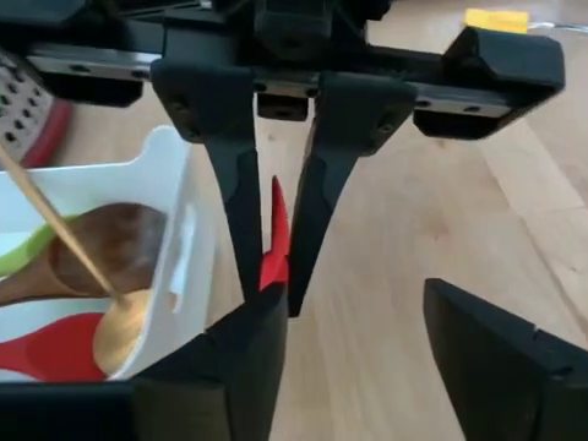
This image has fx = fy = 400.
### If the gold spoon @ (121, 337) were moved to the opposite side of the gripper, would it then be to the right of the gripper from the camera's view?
yes

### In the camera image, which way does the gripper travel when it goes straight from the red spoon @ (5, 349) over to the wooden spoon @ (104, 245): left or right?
right

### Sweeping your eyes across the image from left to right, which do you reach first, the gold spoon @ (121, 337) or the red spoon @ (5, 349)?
the red spoon

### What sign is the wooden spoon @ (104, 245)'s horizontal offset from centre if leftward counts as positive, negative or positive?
positive

